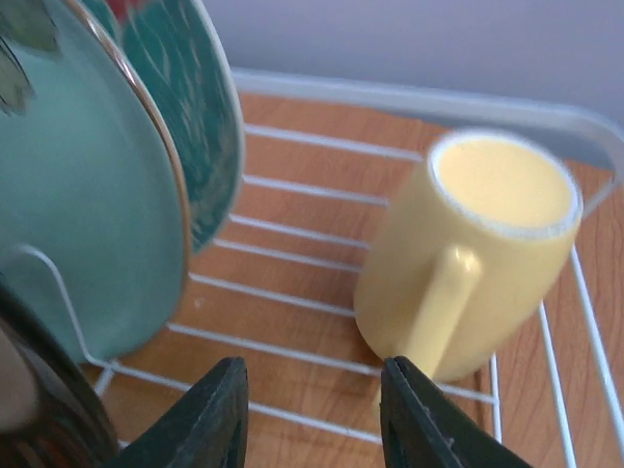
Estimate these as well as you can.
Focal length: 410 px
**Question:** From the spot at (442, 222), how far is the mug located at (477, 244), in centimeters? Tell me briefly.
**Answer:** approx 1.4 centimetres

**Question:** In terms of depth, which comes first from the camera: the teal flower located at (191, 119) or the spot at (606, 386)? Answer in a sentence.
**Answer:** Pretty sure it's the teal flower located at (191, 119).

**Question:** If I drew a straight line from the teal flower located at (191, 119) to the mint-green plate located at (72, 213), how long would it be, in centimeters? Answer in a sentence.
**Answer:** I'd say 6.3 centimetres.

**Question:** the mint-green plate located at (72, 213) vs the mug located at (477, 244), which is further away
Answer in a sentence.
**Answer:** The farther one is the mint-green plate.

**Question:** How far apart, point to point, are the spot at (609, 19) and the dark plate located at (30, 420), in centimeters? Tell me briefly.
**Answer:** approx 44.8 centimetres

